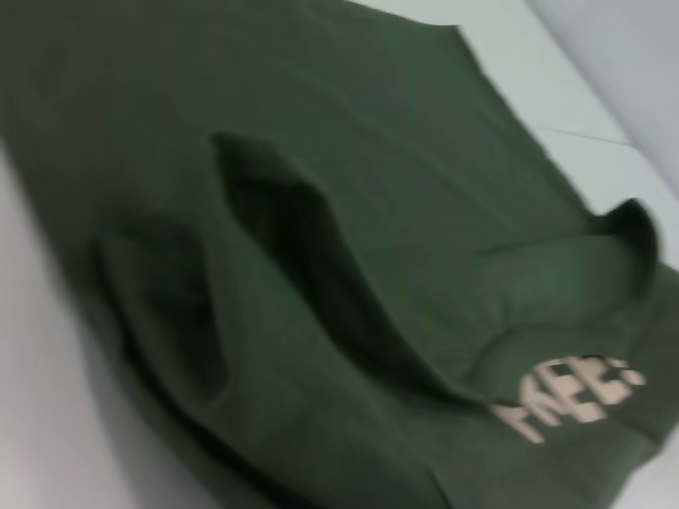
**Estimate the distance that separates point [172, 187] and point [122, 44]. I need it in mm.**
99 mm

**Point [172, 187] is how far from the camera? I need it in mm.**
308 mm

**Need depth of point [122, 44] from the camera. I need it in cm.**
35.1 cm

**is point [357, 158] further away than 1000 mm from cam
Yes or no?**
No

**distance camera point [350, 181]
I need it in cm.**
41.1 cm

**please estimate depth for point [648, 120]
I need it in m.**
0.826 m

